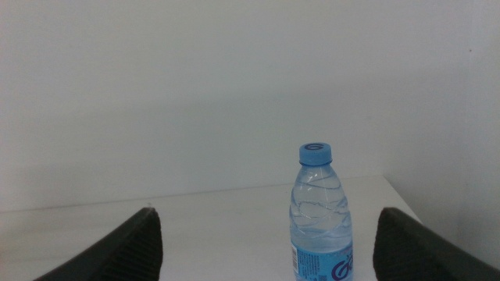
The horizontal offset in the image from the tool tip to the bottle is 6.5 centimeters to the right.
The gripper's remaining advance to be level with the bottle is 20.5 centimeters.
